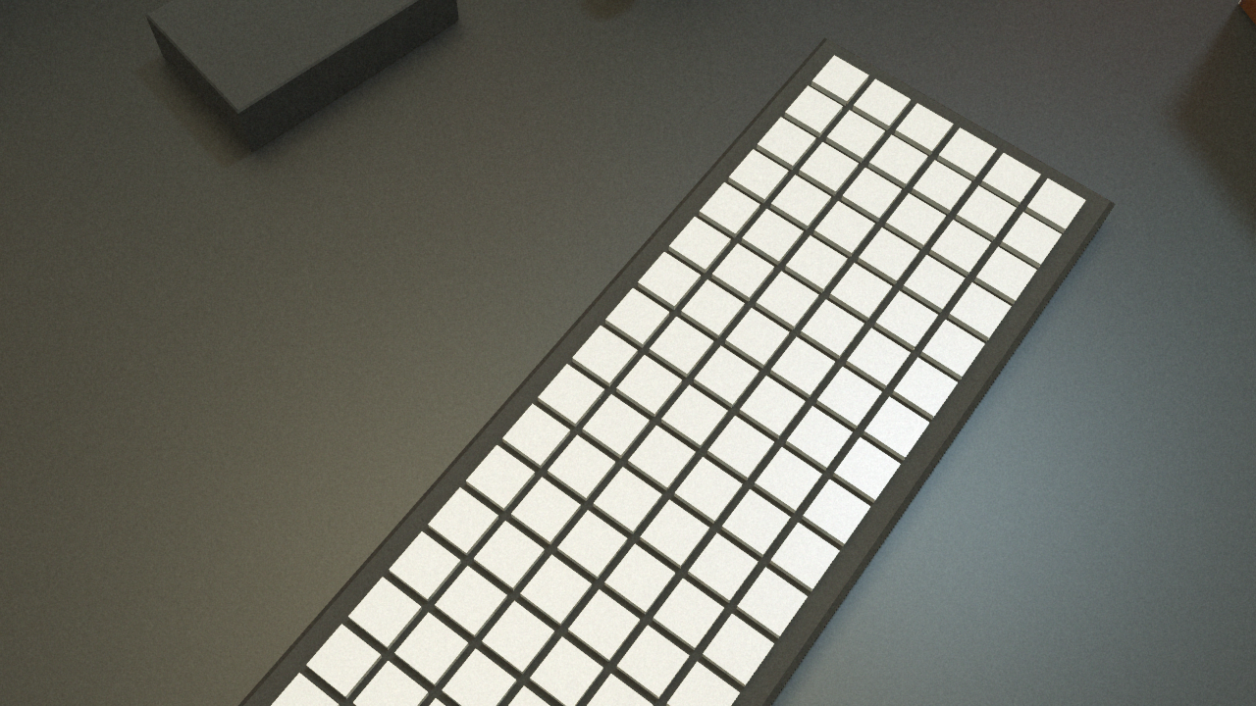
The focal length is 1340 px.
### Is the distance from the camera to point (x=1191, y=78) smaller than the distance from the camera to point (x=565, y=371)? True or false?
False.

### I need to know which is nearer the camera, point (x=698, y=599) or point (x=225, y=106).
Point (x=698, y=599).

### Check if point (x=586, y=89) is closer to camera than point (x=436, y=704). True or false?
False.

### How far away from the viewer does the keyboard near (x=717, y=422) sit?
~451 mm.

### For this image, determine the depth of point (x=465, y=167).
~516 mm.

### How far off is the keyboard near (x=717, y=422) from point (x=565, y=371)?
~55 mm.

